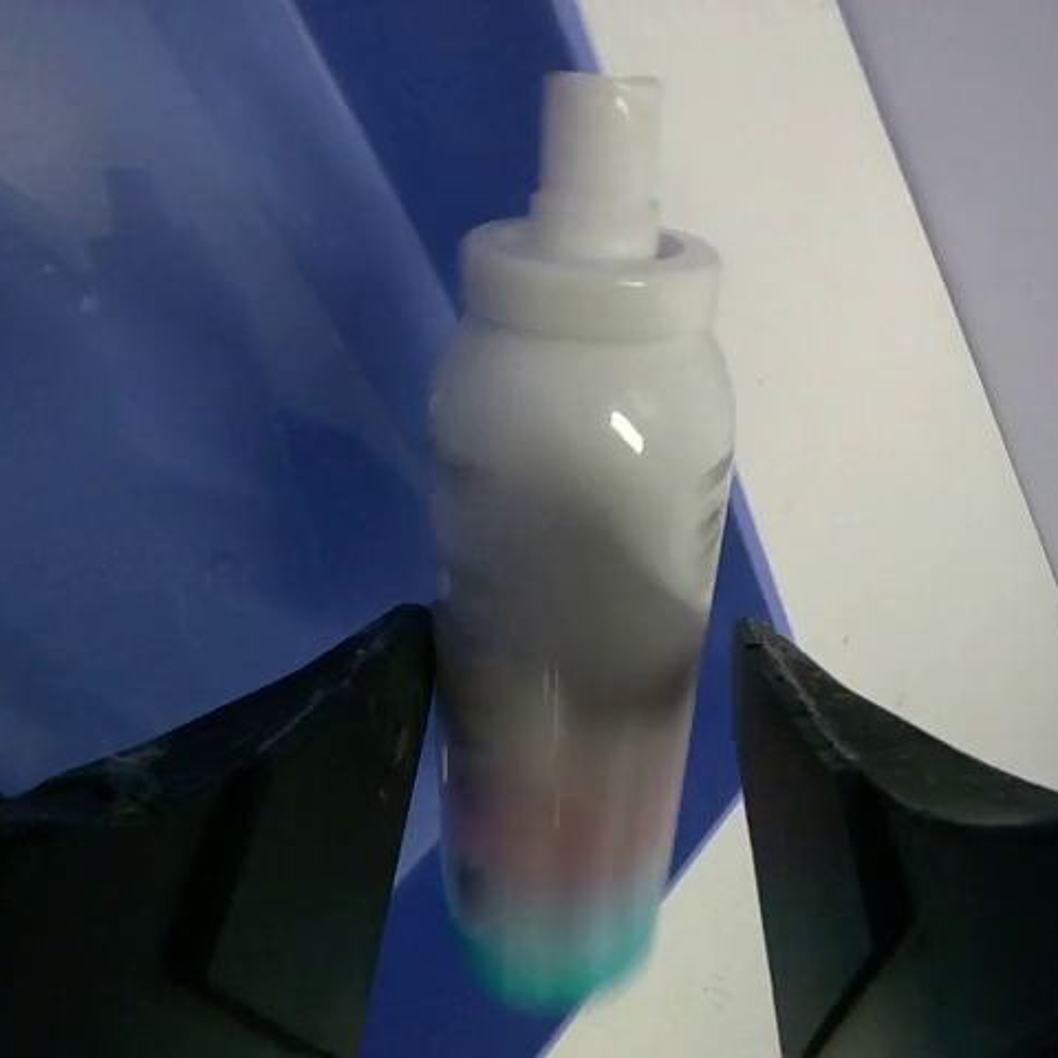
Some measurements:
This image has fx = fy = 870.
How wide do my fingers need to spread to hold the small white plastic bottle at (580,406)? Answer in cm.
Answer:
It measures about 4.2 cm.
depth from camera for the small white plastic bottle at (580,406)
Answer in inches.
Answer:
Maybe 4.3 in.
